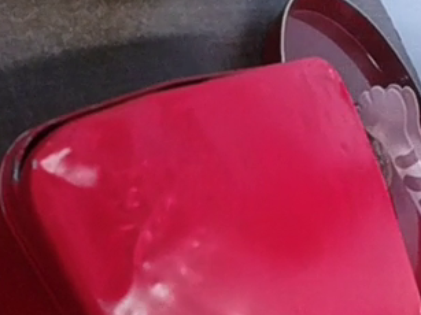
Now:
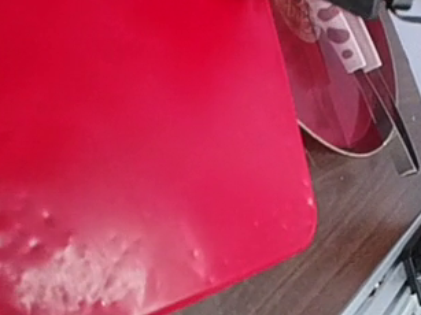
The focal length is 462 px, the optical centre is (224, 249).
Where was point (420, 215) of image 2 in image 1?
out of view
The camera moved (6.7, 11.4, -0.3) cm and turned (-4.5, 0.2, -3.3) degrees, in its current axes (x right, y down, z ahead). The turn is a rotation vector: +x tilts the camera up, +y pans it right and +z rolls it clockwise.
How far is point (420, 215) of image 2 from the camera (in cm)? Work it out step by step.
In image 1: out of view, so can't triangulate
Depth ≈ 52.4 cm
